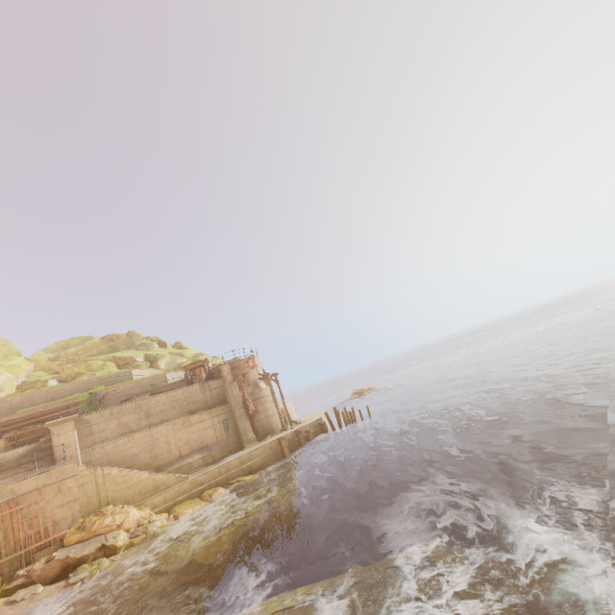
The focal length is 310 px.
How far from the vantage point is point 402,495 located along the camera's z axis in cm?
1270

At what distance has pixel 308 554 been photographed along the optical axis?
424 inches

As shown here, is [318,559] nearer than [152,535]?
Yes

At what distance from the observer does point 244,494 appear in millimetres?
19875

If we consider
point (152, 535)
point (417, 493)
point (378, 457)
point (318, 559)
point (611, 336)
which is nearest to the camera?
point (318, 559)

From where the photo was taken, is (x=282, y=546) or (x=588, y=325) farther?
(x=588, y=325)

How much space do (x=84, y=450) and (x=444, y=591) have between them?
20.9 meters

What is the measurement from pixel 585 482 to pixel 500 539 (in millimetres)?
3559

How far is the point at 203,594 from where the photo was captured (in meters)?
10.4

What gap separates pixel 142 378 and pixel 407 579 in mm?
28031

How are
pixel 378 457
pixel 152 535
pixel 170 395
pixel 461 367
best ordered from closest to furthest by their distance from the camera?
pixel 152 535 < pixel 378 457 < pixel 170 395 < pixel 461 367

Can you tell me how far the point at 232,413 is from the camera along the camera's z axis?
25.0m

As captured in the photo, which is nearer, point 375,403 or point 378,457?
point 378,457

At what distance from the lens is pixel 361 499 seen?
1370cm

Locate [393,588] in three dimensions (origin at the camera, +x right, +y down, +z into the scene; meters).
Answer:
(1.88, 6.14, 6.72)

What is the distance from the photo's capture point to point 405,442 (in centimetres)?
1969

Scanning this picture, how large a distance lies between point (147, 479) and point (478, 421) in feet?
65.6

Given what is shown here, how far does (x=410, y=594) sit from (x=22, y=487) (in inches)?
718

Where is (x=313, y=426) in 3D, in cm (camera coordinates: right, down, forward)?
(53, 1001, 2594)

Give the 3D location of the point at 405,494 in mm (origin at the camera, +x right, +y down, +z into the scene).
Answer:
(4027, 7716, 12695)

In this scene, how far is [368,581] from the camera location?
7.14m

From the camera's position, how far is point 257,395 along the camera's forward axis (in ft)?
87.4

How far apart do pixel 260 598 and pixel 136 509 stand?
1130 centimetres
